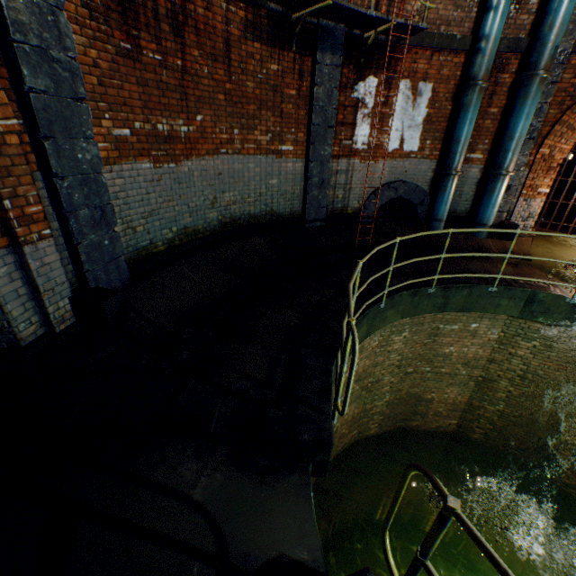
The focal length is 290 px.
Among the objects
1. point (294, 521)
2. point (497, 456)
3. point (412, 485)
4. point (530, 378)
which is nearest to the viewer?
point (294, 521)

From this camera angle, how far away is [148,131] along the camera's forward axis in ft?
14.5

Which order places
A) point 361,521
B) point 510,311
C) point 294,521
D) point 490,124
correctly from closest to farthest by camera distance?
point 294,521 < point 510,311 < point 490,124 < point 361,521

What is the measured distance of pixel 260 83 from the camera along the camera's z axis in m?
5.80

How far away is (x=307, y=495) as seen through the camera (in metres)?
2.82

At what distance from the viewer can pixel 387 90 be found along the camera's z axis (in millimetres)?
7246

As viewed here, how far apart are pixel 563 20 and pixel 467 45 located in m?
1.78

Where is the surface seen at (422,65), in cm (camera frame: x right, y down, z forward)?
(334, -552, 714)

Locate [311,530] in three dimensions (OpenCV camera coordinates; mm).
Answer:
(213, 2166, 2572)

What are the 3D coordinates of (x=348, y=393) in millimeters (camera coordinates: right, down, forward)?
(534, 929, 2529)

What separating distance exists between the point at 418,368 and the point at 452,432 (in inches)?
113

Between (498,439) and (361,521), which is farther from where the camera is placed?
(361,521)

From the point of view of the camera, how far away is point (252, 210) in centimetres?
680

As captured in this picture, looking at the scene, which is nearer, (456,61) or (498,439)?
(456,61)

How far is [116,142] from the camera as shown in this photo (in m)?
3.99

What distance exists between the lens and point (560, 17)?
243 inches

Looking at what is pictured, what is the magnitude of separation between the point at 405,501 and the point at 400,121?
500 inches

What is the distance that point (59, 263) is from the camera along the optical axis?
340cm

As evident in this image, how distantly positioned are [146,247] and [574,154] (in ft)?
78.9

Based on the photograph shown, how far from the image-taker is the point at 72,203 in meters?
3.37

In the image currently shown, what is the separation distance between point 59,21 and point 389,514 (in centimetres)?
519

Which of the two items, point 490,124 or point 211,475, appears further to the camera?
point 490,124

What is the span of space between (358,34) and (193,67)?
4051 millimetres
